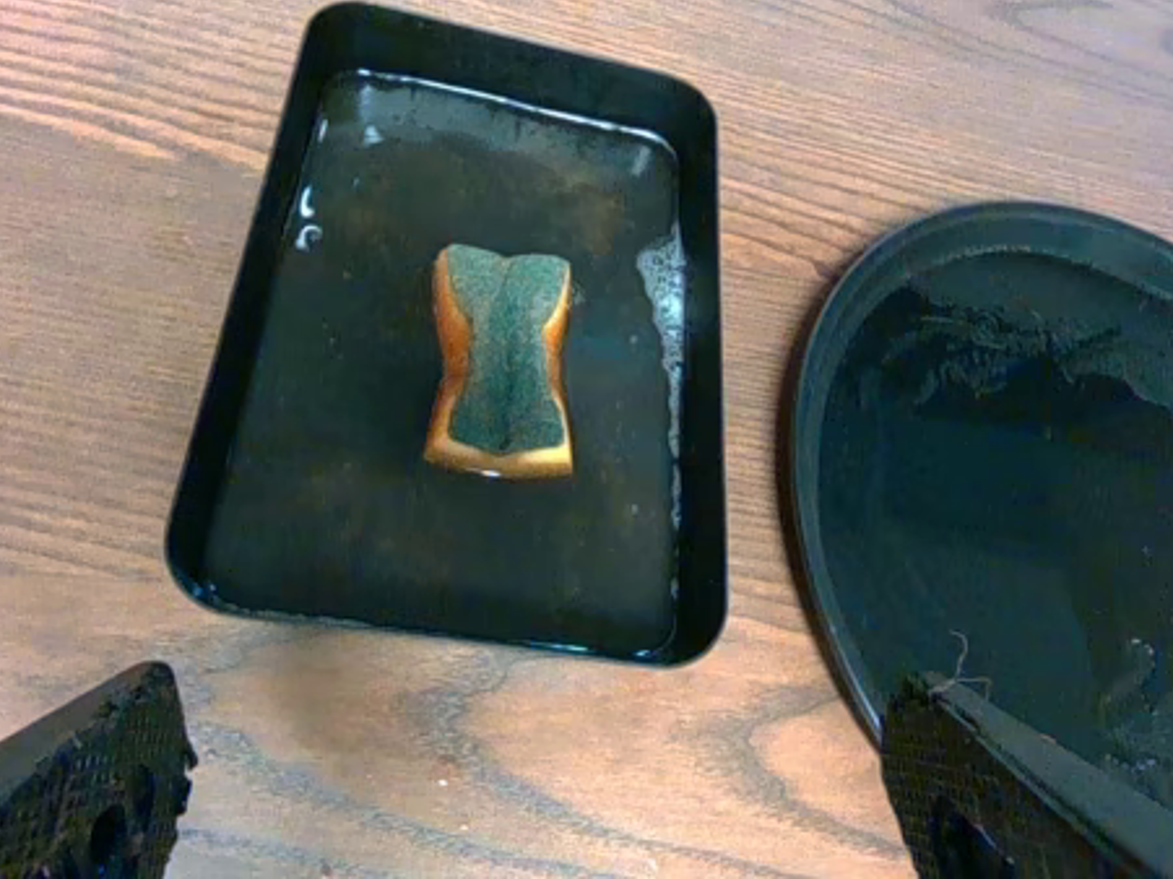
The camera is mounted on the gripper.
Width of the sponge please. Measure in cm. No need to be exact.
roughly 5 centimeters

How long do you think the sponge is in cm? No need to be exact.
roughly 9 centimeters

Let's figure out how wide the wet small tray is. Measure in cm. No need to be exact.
roughly 19 centimeters

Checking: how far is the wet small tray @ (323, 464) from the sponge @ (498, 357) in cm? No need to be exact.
roughly 8 centimeters

